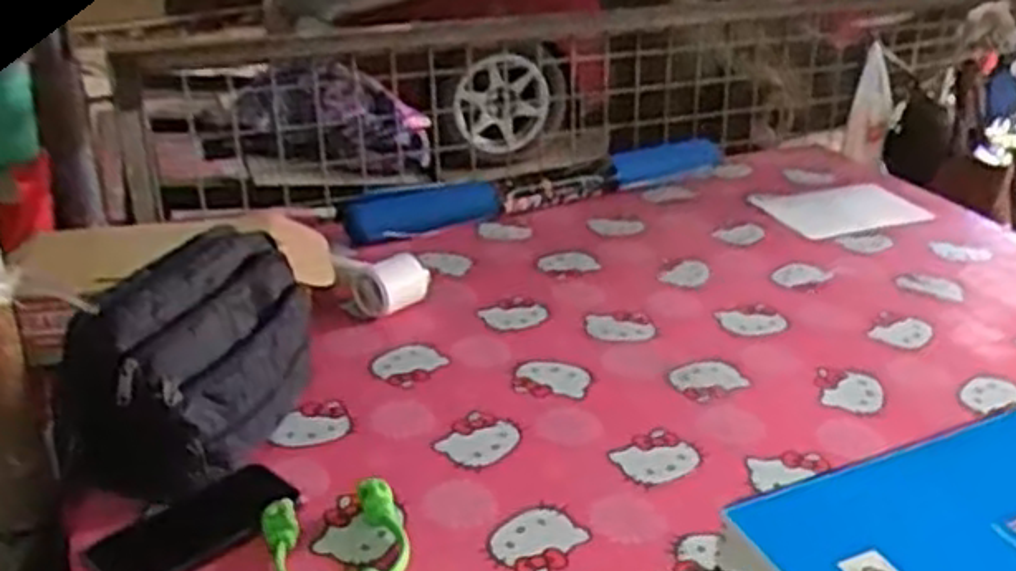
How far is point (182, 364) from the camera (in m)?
0.88
